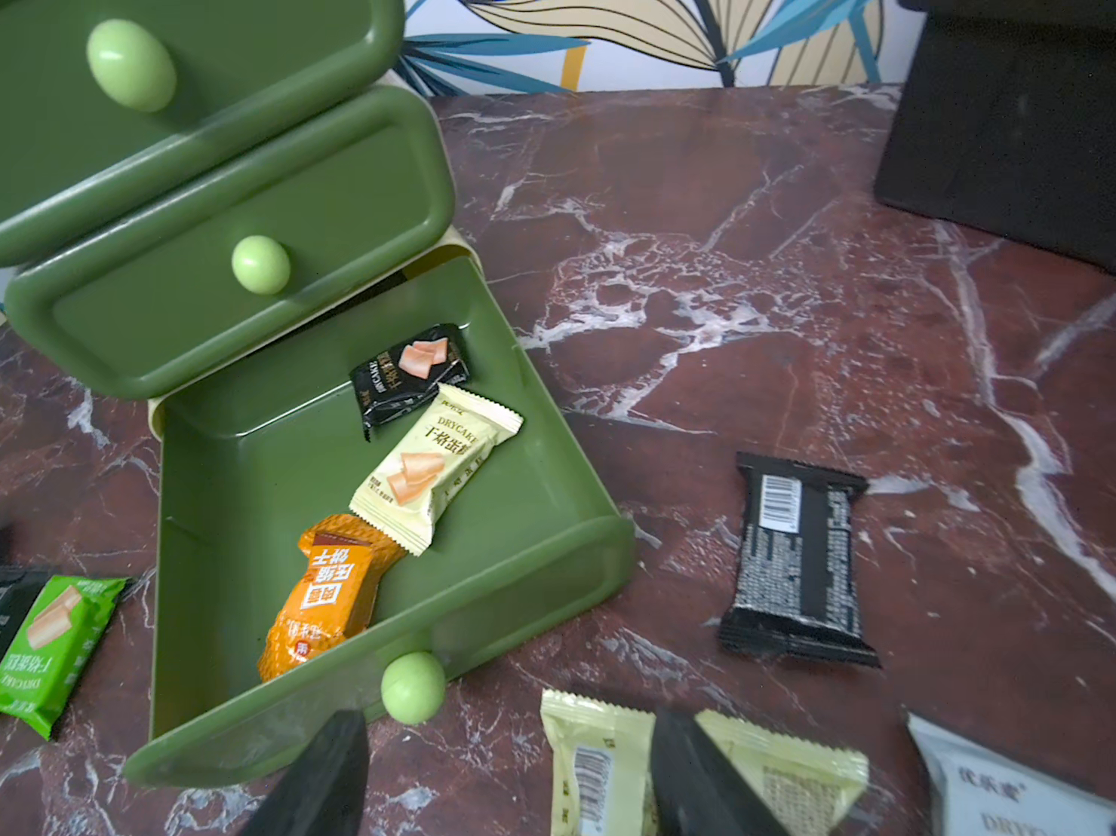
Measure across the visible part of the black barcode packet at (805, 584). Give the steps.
Actual size ≈ 7.9 cm
Opposite edges: (798, 655), (817, 466)
Apparent size = √((817 − 798)² + (655 − 466)²) = 190 px
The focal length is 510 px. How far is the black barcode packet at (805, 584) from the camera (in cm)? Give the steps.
Depth = focal length × actual size ÷ apparent size = 510 × 7.9 ÷ 190 = 21.2 cm
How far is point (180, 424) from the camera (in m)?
0.290
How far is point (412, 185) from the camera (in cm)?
24.6
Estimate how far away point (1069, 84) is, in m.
0.225
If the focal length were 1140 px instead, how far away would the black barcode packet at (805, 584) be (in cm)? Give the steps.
Depth = focal length × actual size ÷ apparent size = 1140 × 7.9 ÷ 190 = 47.4 cm
